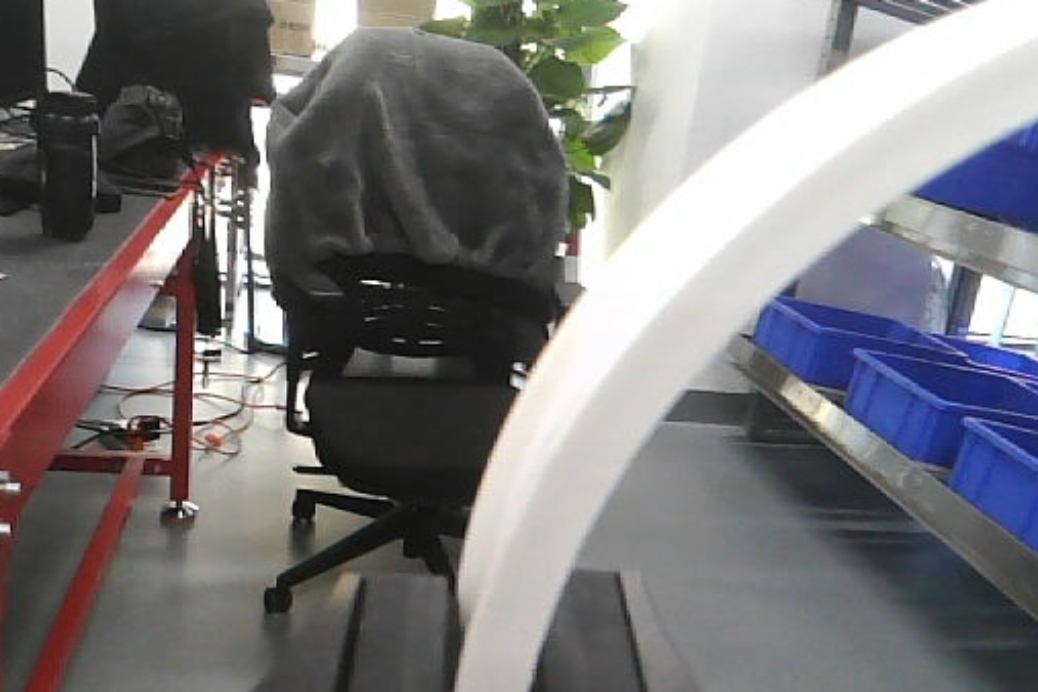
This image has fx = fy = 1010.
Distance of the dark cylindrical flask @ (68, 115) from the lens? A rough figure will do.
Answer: 143 centimetres.
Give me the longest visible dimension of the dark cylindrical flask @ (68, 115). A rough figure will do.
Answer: 21 centimetres.
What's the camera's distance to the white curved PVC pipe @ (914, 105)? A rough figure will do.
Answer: 7 centimetres.
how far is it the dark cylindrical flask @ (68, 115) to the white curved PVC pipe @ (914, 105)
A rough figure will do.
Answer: 152 centimetres.
